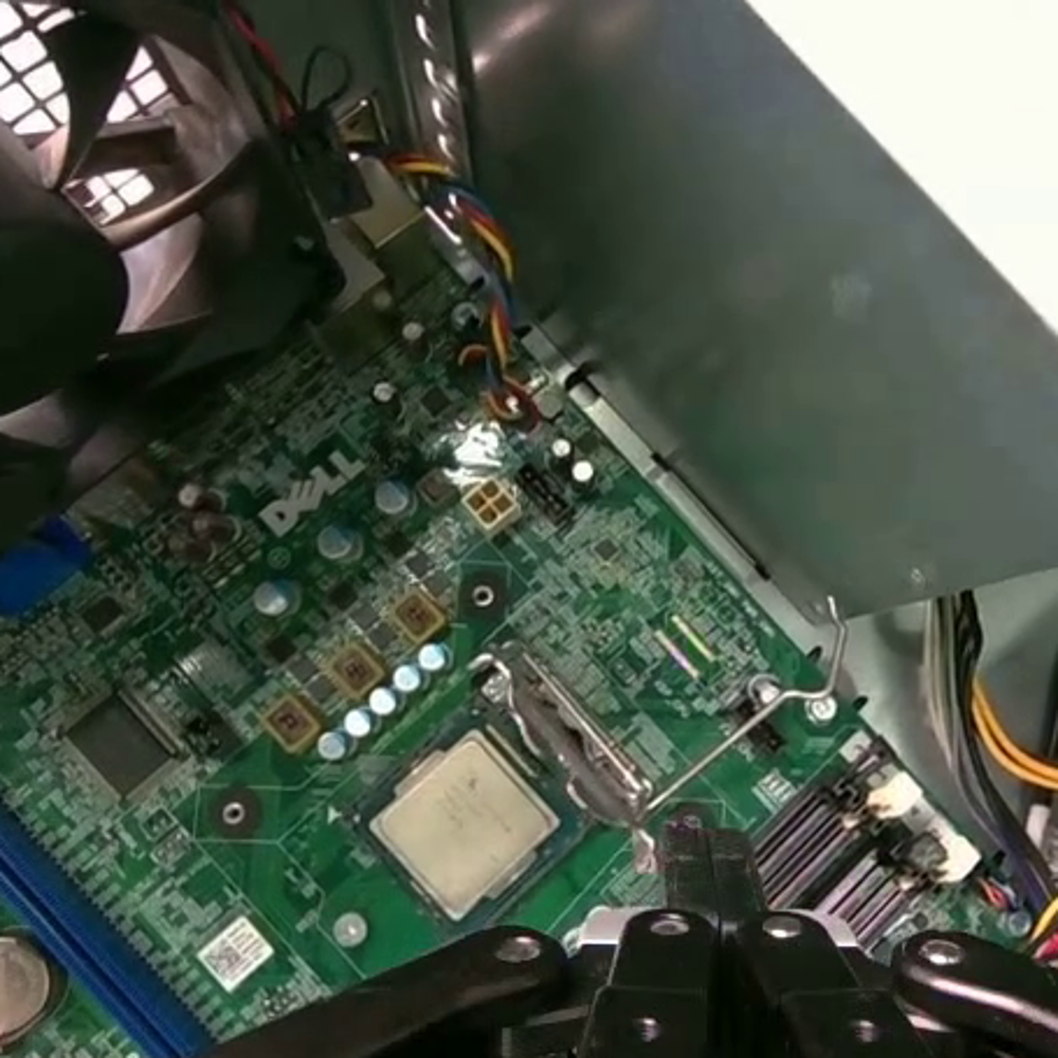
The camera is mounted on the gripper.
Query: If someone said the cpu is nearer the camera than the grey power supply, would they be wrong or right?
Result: wrong
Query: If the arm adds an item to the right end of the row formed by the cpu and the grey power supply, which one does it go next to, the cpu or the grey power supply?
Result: the grey power supply
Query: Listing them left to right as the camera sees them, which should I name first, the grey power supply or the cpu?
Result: the cpu
